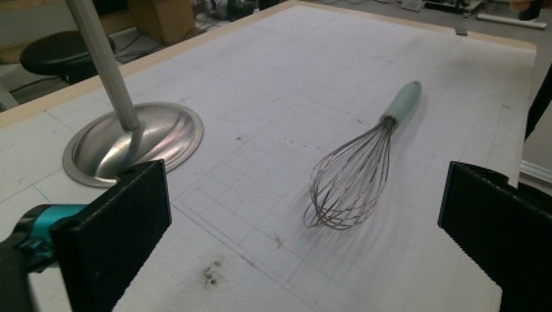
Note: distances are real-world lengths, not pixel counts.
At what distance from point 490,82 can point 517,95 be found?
1.64 inches

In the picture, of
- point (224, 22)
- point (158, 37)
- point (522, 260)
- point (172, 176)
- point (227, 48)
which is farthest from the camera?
point (224, 22)

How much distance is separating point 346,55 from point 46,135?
449 millimetres

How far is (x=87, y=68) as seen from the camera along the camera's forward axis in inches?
40.83

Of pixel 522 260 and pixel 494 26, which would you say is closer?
pixel 522 260

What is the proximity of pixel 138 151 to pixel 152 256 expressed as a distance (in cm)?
12.3

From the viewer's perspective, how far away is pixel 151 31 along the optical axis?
2250 mm

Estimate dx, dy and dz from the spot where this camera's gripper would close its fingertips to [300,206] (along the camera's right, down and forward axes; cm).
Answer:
(1.1, 3.7, 13.7)

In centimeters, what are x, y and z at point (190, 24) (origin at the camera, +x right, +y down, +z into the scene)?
(-68.8, -106.4, 226.1)

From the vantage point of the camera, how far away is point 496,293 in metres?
0.20

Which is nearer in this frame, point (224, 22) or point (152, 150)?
point (152, 150)

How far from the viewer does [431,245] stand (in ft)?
0.72

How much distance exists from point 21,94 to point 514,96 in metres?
2.25

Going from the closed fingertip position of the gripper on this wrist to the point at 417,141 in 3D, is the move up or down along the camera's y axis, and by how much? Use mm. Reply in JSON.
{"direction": "up", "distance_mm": 24}

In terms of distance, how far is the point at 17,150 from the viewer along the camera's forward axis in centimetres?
30.9

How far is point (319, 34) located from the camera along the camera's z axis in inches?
22.17

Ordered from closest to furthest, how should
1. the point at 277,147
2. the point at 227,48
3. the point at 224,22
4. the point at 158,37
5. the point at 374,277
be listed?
1. the point at 374,277
2. the point at 277,147
3. the point at 227,48
4. the point at 158,37
5. the point at 224,22

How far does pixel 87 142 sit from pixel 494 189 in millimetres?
349

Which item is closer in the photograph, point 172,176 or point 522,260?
point 522,260

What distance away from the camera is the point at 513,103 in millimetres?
373

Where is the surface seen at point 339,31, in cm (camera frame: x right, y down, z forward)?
(12.8, -25.4, 57.5)

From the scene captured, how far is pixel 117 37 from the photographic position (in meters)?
2.33

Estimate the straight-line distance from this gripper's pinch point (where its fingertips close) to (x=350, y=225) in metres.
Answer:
0.14

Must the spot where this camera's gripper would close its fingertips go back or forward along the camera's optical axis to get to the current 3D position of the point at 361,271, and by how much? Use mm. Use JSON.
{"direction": "forward", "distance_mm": 93}

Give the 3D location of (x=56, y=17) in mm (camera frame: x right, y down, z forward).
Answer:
(-1234, -780, 1575)

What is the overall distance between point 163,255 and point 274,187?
10.9 cm

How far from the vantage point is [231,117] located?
1.151 ft
